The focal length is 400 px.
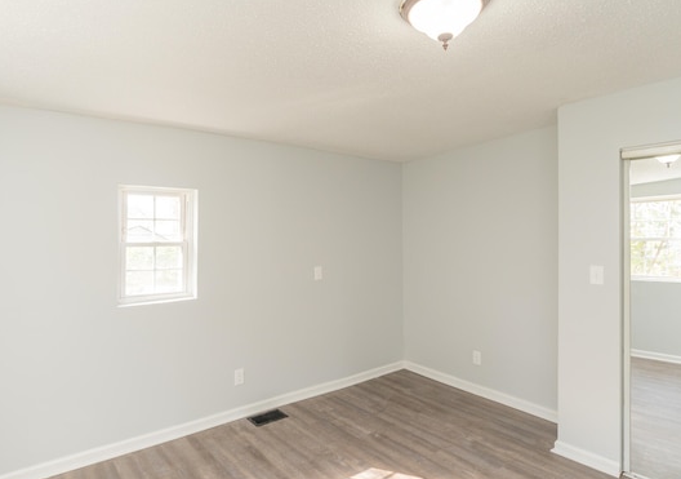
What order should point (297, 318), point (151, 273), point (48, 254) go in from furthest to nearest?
point (297, 318)
point (151, 273)
point (48, 254)

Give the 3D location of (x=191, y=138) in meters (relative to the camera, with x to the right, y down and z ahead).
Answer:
(-1.26, -0.85, 3.23)

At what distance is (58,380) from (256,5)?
2.75 meters

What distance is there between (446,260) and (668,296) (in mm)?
1912

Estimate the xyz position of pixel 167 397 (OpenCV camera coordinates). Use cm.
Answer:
(-139, 125, 313)

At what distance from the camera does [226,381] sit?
345cm

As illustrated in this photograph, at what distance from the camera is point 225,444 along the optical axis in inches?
120

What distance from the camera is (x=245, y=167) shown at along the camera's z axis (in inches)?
140

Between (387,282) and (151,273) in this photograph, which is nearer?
(151,273)

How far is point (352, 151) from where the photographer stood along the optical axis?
164 inches

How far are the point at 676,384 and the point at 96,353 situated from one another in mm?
4045

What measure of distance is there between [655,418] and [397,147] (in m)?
2.92

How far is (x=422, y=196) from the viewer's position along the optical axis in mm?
4647

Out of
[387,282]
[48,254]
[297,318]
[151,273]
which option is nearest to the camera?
[48,254]

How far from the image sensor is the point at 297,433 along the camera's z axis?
3.26m

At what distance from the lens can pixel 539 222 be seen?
3609mm

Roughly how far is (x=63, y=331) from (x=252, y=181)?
6.13 feet

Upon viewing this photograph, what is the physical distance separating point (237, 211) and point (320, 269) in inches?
42.6

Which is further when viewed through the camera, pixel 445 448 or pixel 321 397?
pixel 321 397

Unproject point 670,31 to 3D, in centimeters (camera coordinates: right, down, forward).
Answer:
(150, -95, 186)

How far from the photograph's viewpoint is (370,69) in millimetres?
2146

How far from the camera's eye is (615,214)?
2.70 meters
